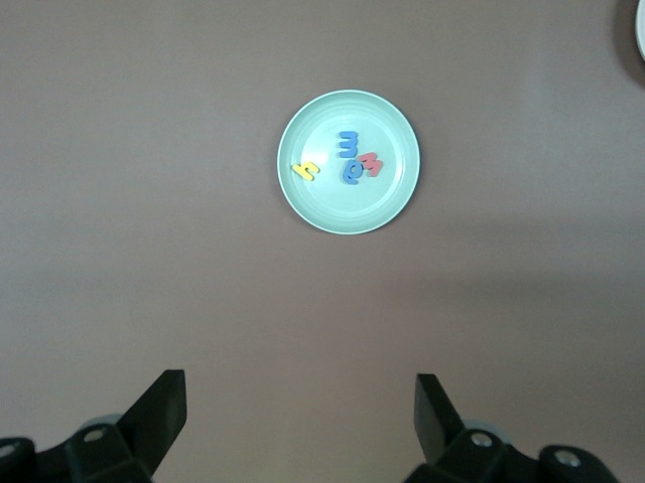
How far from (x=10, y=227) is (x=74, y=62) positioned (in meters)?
0.286

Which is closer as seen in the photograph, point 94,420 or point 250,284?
point 250,284

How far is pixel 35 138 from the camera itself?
60.5 cm

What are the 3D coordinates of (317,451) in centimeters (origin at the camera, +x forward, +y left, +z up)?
(65.5, 1.3, -34.7)

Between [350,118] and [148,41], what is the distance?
317 millimetres

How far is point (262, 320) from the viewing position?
24.55 inches

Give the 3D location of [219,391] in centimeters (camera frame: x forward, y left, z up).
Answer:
(65.2, 17.8, -24.5)

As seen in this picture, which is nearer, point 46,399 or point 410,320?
point 410,320

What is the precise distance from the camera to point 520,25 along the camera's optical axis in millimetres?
522

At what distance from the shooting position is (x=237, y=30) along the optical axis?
0.554 metres

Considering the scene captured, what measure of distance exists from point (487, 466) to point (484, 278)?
20.73 inches

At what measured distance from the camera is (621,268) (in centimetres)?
56.3

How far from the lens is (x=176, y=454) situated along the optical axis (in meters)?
0.679

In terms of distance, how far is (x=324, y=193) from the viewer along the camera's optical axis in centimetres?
57.6

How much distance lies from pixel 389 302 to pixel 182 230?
13.39 inches

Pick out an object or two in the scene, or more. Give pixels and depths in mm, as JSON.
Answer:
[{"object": "green plate", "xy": [348, 211], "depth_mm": 576}]

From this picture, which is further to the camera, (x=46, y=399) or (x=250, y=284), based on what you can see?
(x=46, y=399)

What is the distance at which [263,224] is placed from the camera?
598 millimetres
